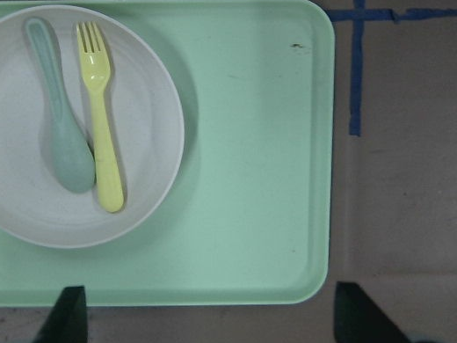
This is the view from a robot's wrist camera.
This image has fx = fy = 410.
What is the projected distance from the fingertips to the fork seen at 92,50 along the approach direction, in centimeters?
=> 16.1 centimeters
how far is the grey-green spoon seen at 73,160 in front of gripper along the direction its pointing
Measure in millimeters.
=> 177 millimeters
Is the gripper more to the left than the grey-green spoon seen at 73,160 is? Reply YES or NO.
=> NO
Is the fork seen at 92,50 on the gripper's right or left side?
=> left
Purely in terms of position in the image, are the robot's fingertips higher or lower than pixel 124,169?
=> lower
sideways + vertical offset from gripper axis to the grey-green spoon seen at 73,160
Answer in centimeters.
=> left 9.8 centimeters, then up 3.2 centimeters
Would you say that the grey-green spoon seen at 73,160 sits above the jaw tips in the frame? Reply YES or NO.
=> YES
